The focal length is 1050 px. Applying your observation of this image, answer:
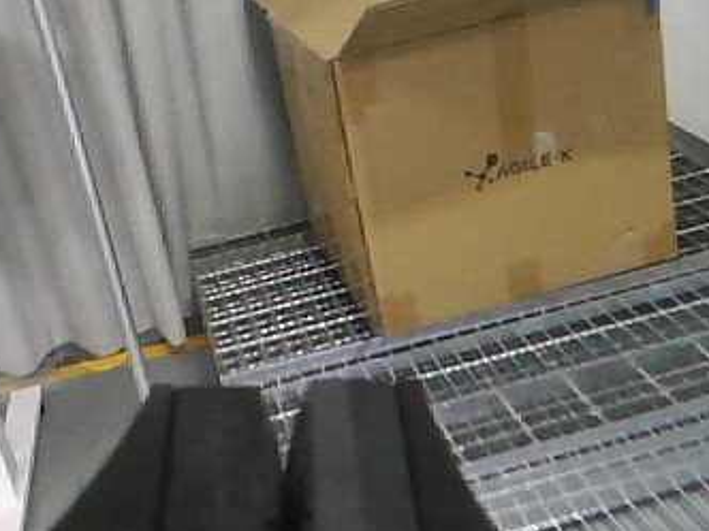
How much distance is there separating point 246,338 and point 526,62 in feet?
2.011

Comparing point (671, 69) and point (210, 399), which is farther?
point (671, 69)

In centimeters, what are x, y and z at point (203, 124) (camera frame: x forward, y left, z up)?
(205.0, 29.6, 27.8)

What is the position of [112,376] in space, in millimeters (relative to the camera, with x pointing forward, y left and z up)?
(2029, 467, -214)

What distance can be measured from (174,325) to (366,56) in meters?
0.854

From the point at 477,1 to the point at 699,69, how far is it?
104.5 cm

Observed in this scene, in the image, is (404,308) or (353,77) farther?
(404,308)

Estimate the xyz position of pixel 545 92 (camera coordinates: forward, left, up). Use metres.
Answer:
(1.503, -0.271, 0.246)

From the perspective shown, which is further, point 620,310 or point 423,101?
point 620,310

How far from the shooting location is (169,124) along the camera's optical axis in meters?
1.985

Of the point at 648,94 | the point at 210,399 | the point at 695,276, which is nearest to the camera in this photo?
the point at 210,399

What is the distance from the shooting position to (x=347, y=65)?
4.598 feet

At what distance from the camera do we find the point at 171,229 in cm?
204.2

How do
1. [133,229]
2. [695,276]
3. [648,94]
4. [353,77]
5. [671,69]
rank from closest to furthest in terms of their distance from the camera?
1. [353,77]
2. [648,94]
3. [695,276]
4. [133,229]
5. [671,69]

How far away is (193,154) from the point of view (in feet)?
6.778

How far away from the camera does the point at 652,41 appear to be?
4.995 ft

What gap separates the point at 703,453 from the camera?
58.70 inches

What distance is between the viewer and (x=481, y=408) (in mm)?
1509

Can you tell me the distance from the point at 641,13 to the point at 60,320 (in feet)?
4.065

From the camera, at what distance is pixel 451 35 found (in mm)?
1428

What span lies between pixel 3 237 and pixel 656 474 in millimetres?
1221

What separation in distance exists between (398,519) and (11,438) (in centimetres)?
184.6

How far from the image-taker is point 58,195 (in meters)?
1.929
